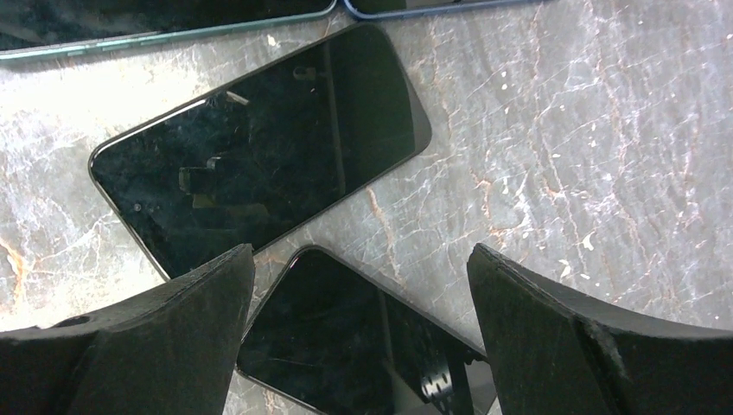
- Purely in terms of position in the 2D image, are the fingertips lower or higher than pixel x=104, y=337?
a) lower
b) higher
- b
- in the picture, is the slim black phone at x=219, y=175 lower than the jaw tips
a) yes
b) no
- b
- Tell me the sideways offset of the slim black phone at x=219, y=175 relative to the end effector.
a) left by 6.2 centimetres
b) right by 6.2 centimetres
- a
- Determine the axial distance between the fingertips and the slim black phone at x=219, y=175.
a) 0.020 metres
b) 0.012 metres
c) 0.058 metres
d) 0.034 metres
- d
